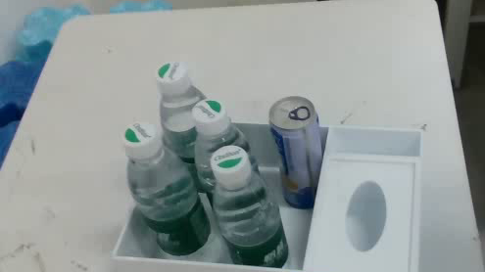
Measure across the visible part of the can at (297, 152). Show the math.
Actual span ≈ 4.6 cm
Edge pixels: (280, 156), (322, 147)
Span in pixels = √((322 − 280)² + (156 − 147)²) = 43 px
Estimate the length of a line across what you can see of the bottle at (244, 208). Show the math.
Actual span ≈ 5.3 cm
Edge pixels: (216, 219), (272, 199)
Span in pixels = √((272 − 216)² + (219 − 199)²) = 59 px
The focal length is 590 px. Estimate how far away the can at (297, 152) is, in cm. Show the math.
Distance = focal length × actual span / span in pixels = 590 × 4.6 / 43 = 63.1 cm
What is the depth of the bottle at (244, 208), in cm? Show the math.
Distance = focal length × actual span / span in pixels = 590 × 5.3 / 59 = 53.0 cm
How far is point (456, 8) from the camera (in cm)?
142.3
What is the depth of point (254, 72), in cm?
85.2
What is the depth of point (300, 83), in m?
0.832
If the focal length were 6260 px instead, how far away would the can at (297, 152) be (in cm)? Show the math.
Distance = focal length × actual span / span in pixels = 6260 × 4.6 / 43 = 669.7 cm
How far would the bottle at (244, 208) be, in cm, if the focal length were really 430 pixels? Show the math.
Distance = focal length × actual span / span in pixels = 430 × 5.3 / 59 = 38.6 cm
